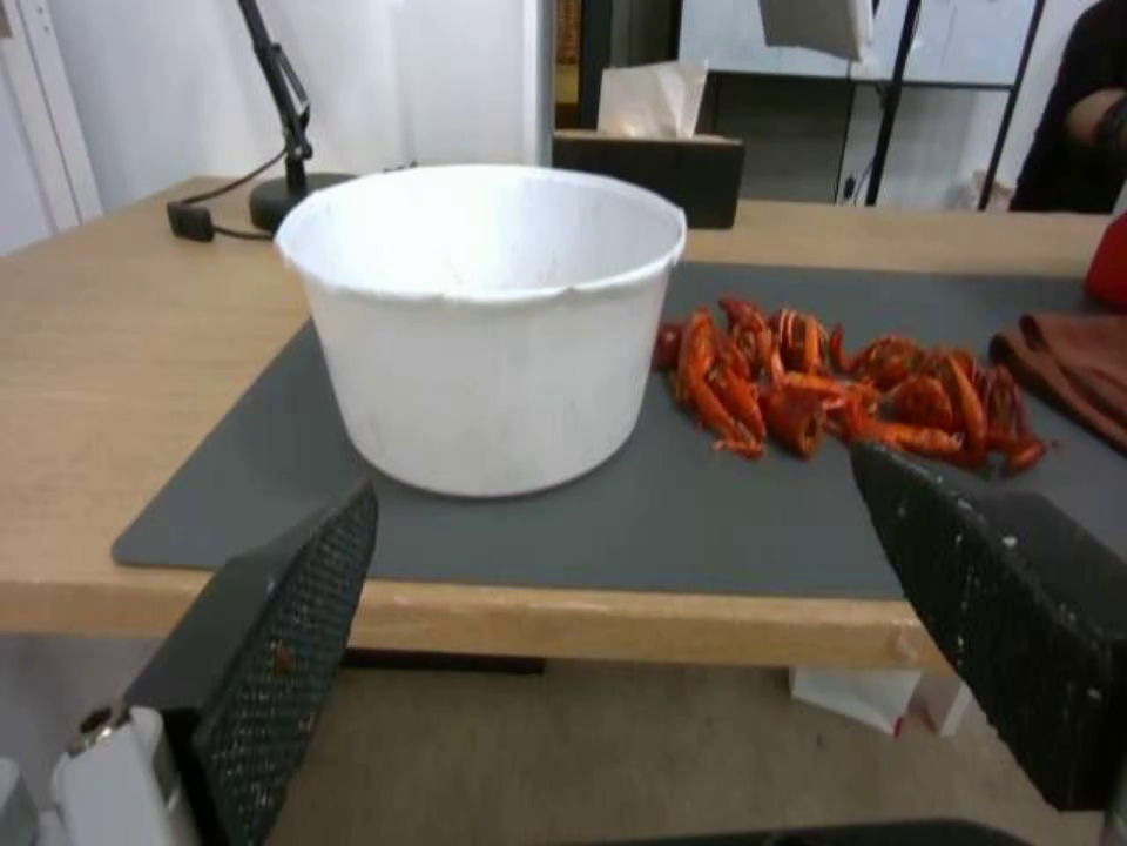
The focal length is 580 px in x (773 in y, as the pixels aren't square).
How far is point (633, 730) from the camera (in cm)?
108.8
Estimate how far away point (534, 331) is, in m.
0.262
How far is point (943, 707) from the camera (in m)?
1.129
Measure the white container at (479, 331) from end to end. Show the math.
True size ≈ 17.4 cm
Edges: (318, 331), (654, 331)
Apparent size = 654 - 318 = 336 px
